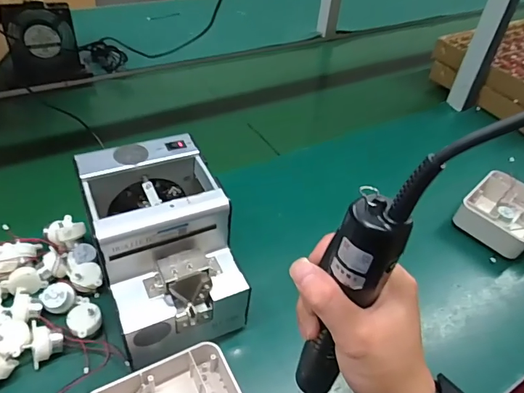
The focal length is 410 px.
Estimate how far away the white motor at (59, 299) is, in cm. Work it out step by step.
Edges: (38, 298), (76, 298)
Physical span ~ 4.1 cm
Apparent span = 76 - 38 = 38 px
Distance = focal length * physical span / apparent span = 410 * 4.1 / 38 = 44.2 cm
